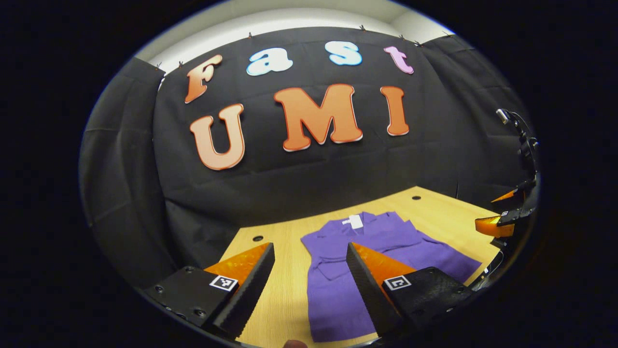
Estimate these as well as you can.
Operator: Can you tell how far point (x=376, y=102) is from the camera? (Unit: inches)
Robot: About 21.2 inches from the camera.
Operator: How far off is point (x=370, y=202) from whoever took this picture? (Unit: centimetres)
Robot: The depth is 72.9 centimetres.
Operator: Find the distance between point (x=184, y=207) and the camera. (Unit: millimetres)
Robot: The camera is 655 millimetres from point (x=184, y=207).
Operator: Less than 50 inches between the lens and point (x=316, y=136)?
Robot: yes
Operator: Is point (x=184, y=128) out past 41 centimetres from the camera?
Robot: yes
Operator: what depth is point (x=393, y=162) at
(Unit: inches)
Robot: The depth is 25.8 inches.
